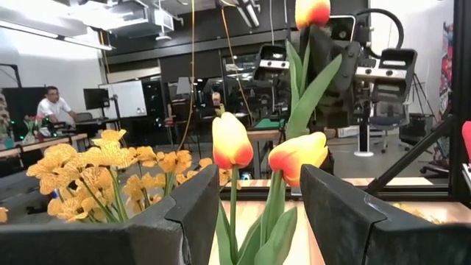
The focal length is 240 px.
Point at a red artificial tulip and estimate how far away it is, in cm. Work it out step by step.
Pixel: (303, 150)
Edges: (282, 170), (322, 132)
Span in the image = √((322 − 282)² + (170 − 132)²) = 55 px
Actual span ≈ 4.0 cm
Depth = focal length × actual span / span in the image = 240 × 4.0 / 55 = 17.5 cm
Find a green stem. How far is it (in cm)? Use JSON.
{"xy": [110, 216], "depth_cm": 22.5}
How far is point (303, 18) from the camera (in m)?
0.23
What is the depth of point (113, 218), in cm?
22.7
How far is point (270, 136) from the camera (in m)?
1.99
